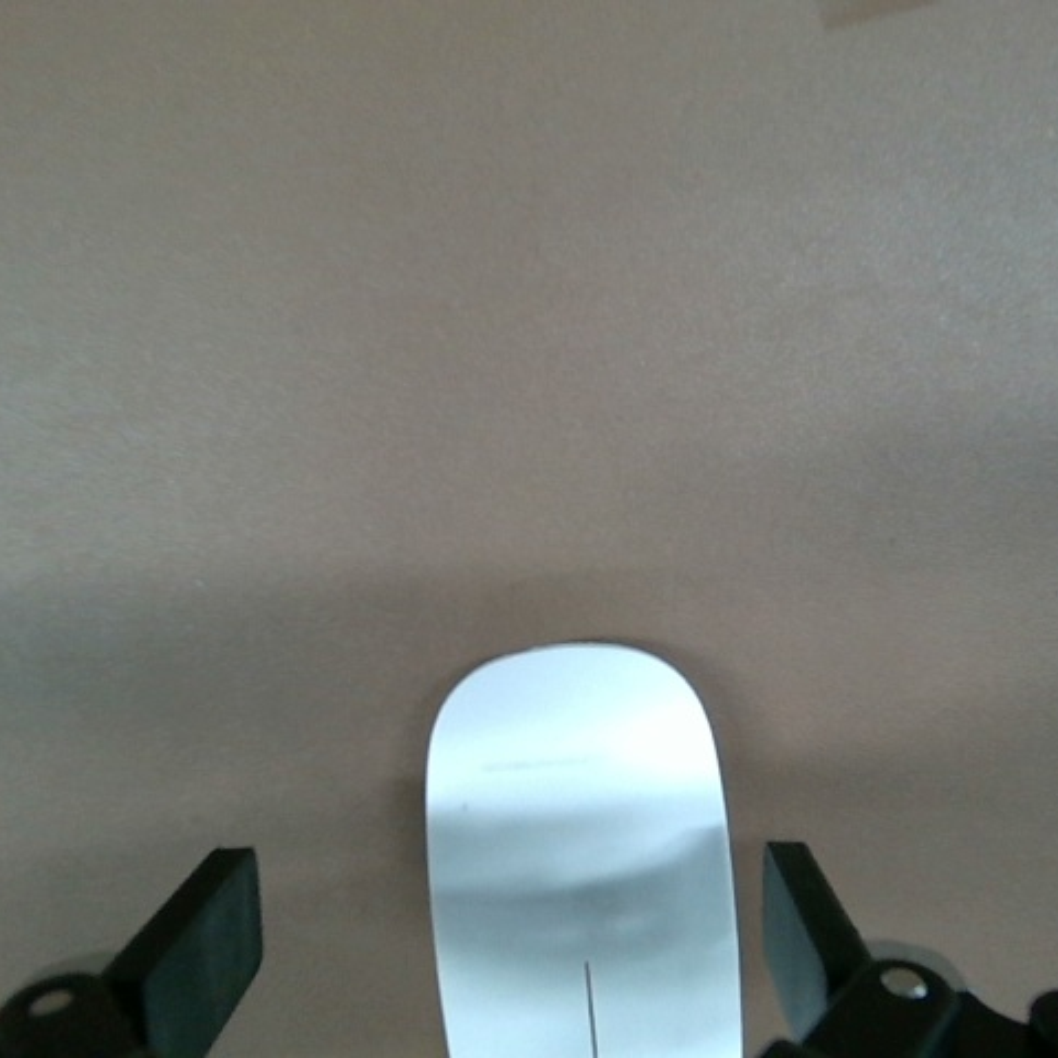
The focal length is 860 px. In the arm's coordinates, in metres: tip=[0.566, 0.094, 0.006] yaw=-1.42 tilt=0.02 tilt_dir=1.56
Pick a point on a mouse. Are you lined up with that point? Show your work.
Mouse: pixel (576, 818)
Going straight down, the gripper lands at: (517, 850)
Gap right in the image ≈ 0.012 m
Gap up in the image ≈ 0.006 m
Image right, in the arm's axes = (cos(yaw), sin(yaw)) = (cos(-1.42), sin(-1.42)) = (0.150, -0.989)
Image up, in the arm's axes = (-sin(yaw), cos(yaw)) = (0.989, 0.150)
Move = gap right × image right + gap up × image up = 0.012 × (0.150, -0.989) + 0.006 × (0.989, 0.150) = (0.008, -0.011) m
Target = tip + move = (0.566, 0.094) + (0.008, -0.011) = (0.574, 0.083) m
Length of the move = √(0.008² + (-0.011)²) = 0.014 m
Lined up (within 0.02 m)? 0.014 < 0.02, so yes
